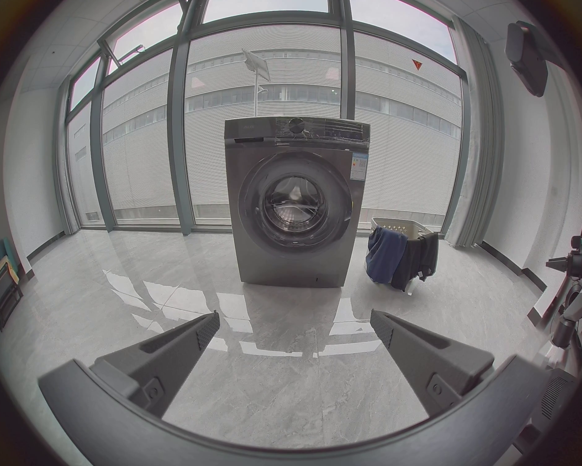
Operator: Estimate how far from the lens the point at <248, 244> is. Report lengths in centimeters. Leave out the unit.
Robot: 76.9
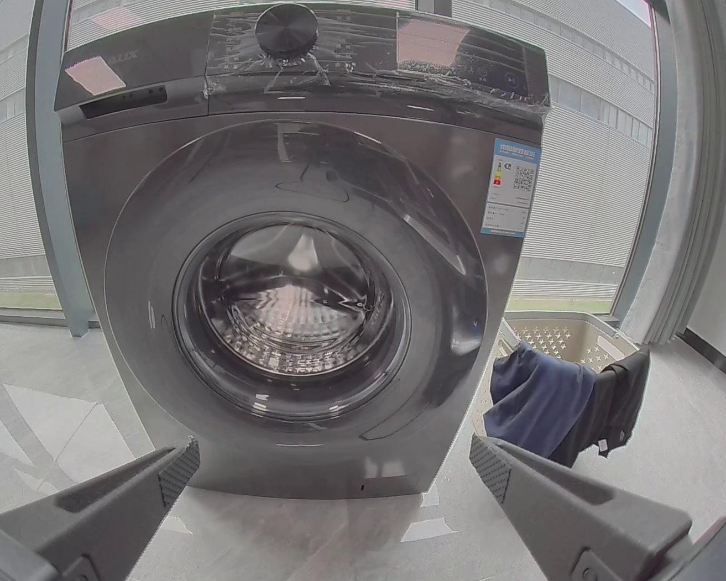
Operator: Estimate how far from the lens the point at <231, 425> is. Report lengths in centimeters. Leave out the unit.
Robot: 38.7
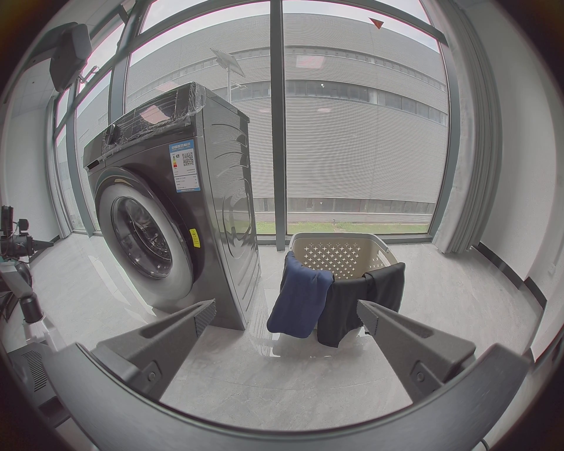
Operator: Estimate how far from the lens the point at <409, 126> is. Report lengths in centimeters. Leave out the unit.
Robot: 81.3
